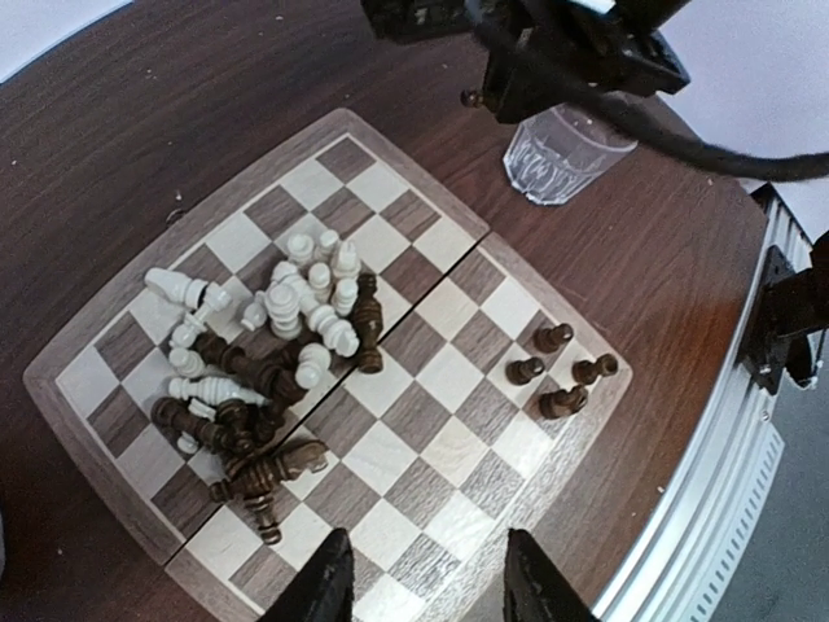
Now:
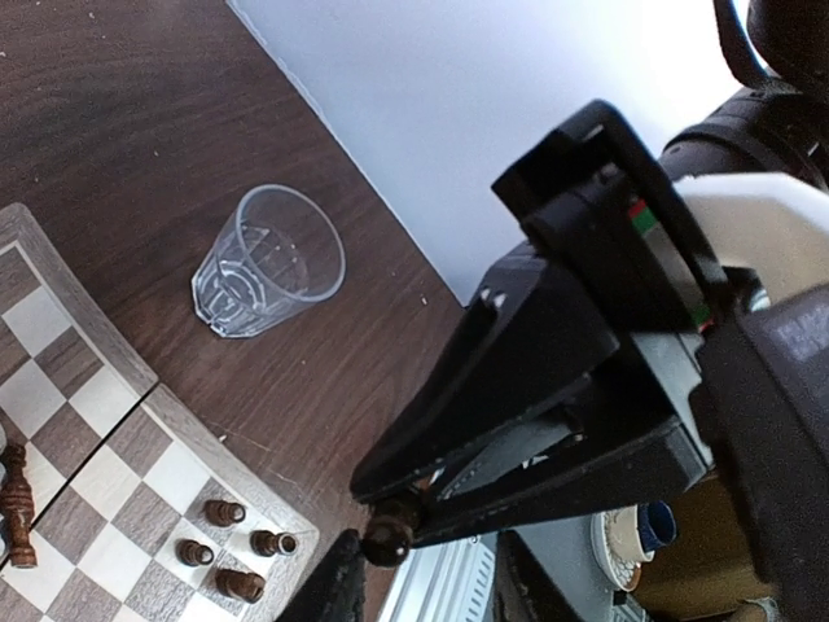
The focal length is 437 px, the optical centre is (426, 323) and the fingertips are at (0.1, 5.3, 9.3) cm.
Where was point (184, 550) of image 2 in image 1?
[512, 371]
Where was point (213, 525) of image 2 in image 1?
[540, 351]
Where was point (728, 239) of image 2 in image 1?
out of view
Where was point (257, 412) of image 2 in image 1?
[574, 267]
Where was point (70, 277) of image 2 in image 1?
[401, 155]
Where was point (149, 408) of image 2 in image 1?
[484, 250]
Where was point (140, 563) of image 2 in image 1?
[473, 379]
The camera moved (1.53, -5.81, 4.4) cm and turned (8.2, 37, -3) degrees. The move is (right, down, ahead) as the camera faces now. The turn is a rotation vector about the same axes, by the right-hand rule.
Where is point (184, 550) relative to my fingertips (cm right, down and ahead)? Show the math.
In image 1: (512, 371)
Lens distortion: too large to triangulate
Depth by eye ≈ 18.4 cm
Right of the camera ≈ -12.7 cm
Down from the camera ≈ 11.9 cm
Offset = (right, down, depth) - fingertips = (-12.7, 11.9, 18.4) - (0.1, 5.3, 9.3) = (-12.8, 6.6, 9.1) cm
Between the fingers? no
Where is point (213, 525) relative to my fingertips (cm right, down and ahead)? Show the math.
In image 1: (540, 351)
Lens distortion: too large to triangulate
Depth by eye ≈ 20.9 cm
Right of the camera ≈ -12.1 cm
Down from the camera ≈ 11.4 cm
Offset = (right, down, depth) - fingertips = (-12.1, 11.4, 20.9) - (0.1, 5.3, 9.3) = (-12.2, 6.1, 11.6) cm
Between the fingers? no
